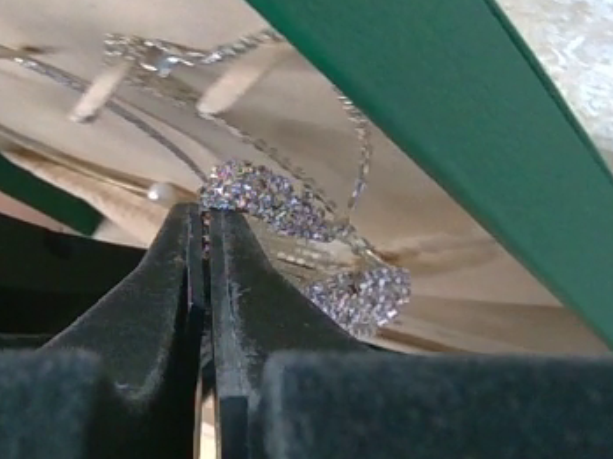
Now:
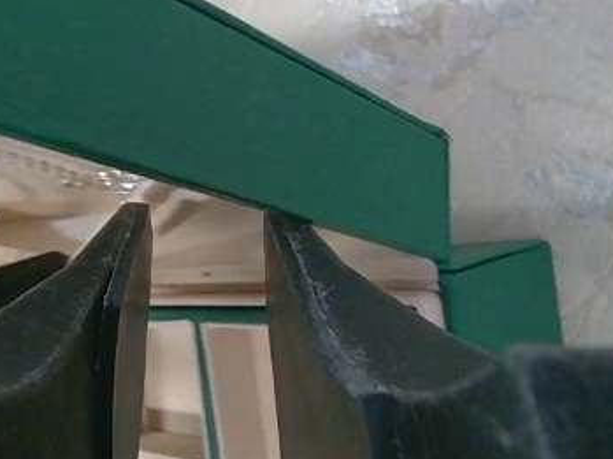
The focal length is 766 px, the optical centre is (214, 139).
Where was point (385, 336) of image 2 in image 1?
on the gripper
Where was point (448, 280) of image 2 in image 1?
out of view
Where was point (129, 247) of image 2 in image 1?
on the gripper
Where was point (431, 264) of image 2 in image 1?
out of view
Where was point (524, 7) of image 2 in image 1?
out of view
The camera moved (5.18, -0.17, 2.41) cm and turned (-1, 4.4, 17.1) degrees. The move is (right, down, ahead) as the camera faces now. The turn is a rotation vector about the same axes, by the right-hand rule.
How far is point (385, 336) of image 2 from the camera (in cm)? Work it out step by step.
In image 1: it moves with the camera, so can't triangulate
Depth by eye: about 8.2 cm
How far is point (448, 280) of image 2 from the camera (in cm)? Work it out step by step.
In image 1: out of view, so can't triangulate
Depth by eye: about 16.0 cm
